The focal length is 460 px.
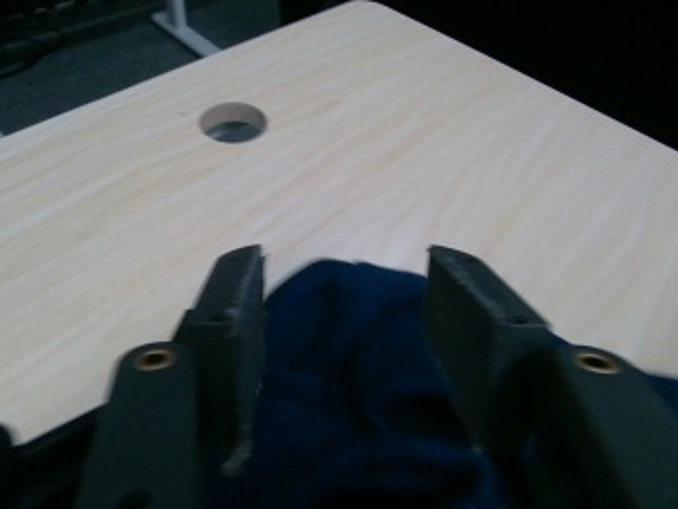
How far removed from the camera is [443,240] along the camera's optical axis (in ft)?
0.95

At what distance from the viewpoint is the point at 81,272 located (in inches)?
9.47

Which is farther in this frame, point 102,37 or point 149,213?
point 102,37

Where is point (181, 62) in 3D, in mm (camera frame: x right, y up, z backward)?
(-539, 654, -1528)

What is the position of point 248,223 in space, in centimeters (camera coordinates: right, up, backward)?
(-5.5, 1.9, -27.8)

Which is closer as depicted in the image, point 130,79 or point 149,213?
point 149,213

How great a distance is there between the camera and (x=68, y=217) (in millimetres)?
262

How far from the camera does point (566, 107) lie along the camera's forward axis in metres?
0.40

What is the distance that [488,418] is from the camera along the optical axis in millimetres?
78

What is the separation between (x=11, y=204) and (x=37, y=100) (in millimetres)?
1353

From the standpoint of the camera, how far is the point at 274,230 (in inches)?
10.94

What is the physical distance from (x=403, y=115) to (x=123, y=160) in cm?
21.1

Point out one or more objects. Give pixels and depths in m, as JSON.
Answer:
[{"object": "blue cloth", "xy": [354, 359], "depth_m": 0.206}]

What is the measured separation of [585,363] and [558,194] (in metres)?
0.29

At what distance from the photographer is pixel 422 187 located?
318mm

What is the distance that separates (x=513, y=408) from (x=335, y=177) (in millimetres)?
251

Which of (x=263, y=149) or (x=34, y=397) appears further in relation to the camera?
(x=263, y=149)

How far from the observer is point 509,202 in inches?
12.63
